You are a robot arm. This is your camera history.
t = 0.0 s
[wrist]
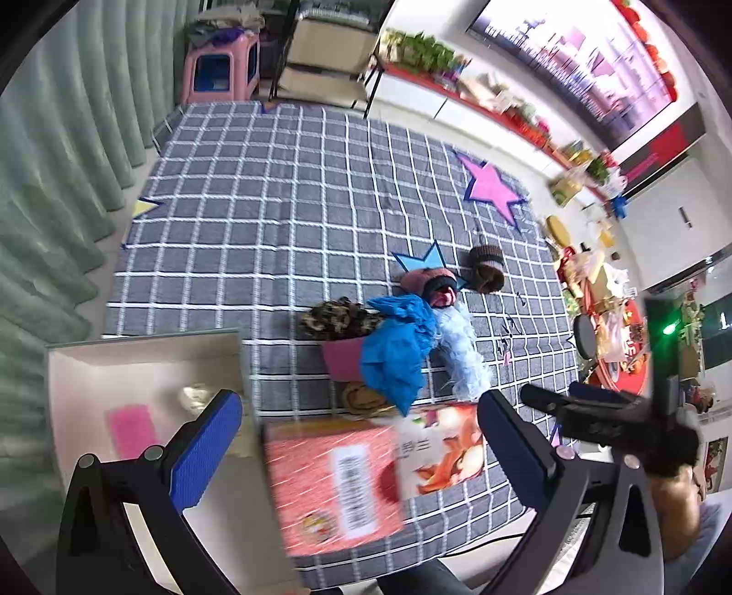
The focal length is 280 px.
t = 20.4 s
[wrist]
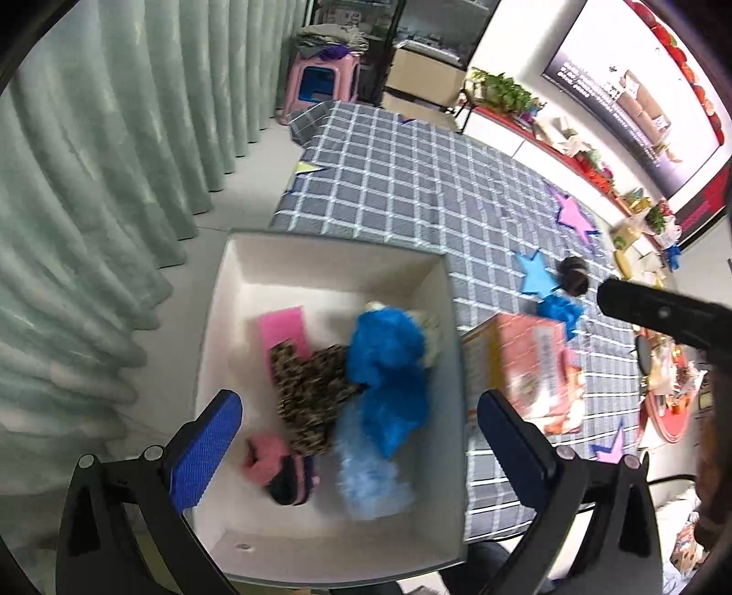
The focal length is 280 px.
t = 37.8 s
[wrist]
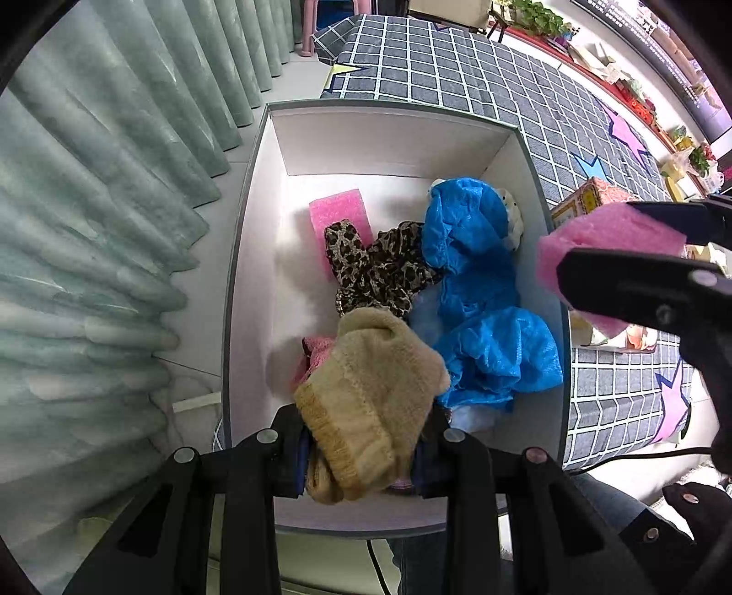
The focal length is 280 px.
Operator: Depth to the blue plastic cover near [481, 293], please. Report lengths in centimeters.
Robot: around 18.9 centimetres
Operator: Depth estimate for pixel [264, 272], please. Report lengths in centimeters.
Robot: around 19.9 centimetres
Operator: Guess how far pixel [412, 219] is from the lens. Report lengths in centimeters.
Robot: around 25.0 centimetres
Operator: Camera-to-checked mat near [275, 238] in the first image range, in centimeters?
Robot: around 33.4 centimetres
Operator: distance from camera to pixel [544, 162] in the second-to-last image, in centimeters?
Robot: around 144.5 centimetres
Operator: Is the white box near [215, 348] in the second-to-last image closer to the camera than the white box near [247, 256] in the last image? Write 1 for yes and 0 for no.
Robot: 0
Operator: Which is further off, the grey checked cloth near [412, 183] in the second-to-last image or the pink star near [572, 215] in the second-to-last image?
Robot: the pink star
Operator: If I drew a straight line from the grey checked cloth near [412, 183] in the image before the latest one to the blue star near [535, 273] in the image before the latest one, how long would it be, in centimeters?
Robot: around 25.4 centimetres
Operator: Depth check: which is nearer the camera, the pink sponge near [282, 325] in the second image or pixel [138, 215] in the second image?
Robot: the pink sponge near [282, 325] in the second image
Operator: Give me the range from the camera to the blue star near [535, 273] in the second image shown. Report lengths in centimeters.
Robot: around 40.2 centimetres
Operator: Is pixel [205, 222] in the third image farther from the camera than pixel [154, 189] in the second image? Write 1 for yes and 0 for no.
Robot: 1
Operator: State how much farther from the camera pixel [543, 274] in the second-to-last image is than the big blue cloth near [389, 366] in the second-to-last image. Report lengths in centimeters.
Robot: around 19.6 centimetres
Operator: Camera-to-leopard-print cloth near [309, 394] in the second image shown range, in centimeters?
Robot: around 22.1 centimetres
